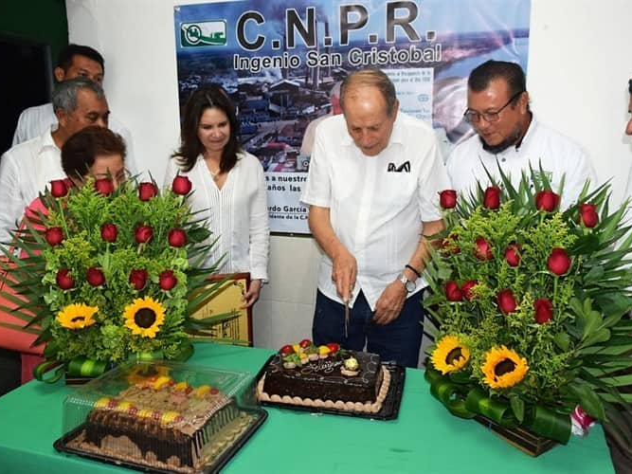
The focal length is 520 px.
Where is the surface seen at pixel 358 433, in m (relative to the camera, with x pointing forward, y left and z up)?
(1.32, -0.11, -0.49)

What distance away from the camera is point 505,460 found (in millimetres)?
1200

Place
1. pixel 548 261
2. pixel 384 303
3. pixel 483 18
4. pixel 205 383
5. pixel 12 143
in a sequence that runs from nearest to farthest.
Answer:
pixel 548 261
pixel 205 383
pixel 384 303
pixel 483 18
pixel 12 143

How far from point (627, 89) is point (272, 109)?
5.98ft

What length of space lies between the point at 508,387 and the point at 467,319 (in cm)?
19

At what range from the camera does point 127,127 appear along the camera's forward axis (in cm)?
340

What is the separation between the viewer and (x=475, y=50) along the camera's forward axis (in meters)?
2.61

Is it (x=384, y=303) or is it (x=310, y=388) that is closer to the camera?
(x=310, y=388)

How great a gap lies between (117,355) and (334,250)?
98 centimetres

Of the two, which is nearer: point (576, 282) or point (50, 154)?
point (576, 282)

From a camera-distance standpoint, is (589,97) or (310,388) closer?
(310,388)

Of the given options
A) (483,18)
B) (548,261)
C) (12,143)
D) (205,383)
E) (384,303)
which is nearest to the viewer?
(548,261)

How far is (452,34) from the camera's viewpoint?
2.63 metres

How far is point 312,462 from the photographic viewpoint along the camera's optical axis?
121cm

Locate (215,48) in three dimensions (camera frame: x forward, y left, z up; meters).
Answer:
(3.08, 0.58, 1.10)

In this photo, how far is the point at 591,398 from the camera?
44.8 inches

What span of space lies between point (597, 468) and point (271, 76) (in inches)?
98.2

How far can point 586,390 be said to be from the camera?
115 cm

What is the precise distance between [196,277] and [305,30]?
1751 mm

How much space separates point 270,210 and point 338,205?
0.91 metres

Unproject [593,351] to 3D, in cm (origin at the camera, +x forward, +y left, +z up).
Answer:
(117, -63, -26)

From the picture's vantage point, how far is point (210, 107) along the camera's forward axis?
2514mm

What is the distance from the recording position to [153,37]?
3228 mm
